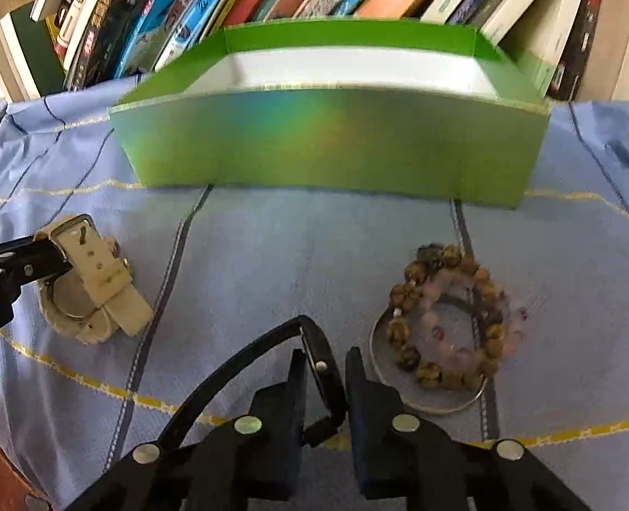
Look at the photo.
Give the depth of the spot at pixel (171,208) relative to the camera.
222 mm
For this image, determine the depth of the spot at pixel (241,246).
193 mm
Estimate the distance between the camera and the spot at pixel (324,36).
304 mm
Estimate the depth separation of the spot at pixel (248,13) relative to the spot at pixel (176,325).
137 mm
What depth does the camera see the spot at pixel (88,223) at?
134 mm
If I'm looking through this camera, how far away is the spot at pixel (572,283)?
152 mm
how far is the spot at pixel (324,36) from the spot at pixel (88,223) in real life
296 mm
